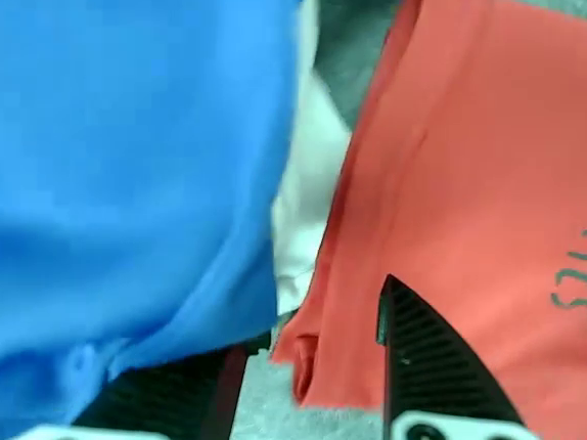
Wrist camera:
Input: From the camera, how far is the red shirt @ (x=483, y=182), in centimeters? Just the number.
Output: 13.9
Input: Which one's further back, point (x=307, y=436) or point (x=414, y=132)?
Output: point (x=307, y=436)
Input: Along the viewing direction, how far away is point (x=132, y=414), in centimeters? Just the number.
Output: 8.3
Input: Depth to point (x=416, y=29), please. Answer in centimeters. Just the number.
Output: 13.0
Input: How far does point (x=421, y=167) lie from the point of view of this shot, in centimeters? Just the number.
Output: 13.8
